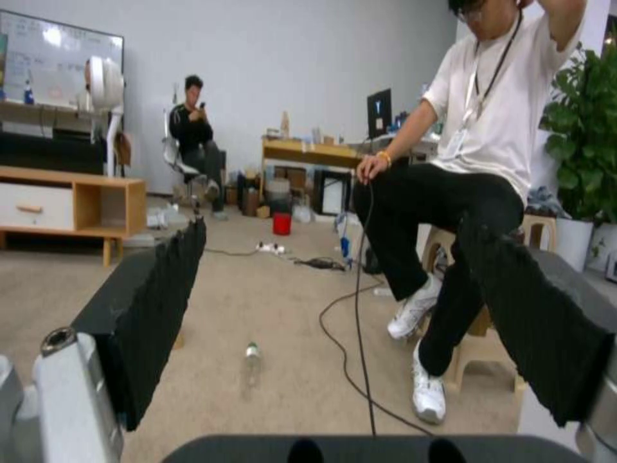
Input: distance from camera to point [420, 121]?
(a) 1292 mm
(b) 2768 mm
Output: (a)
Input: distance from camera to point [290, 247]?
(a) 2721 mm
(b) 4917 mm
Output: (a)
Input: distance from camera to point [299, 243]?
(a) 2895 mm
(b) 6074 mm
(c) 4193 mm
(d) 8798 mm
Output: (a)
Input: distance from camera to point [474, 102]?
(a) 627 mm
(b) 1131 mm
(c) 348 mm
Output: (b)
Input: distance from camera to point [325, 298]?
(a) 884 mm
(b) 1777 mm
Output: (b)
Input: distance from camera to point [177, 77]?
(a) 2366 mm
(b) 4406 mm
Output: (b)
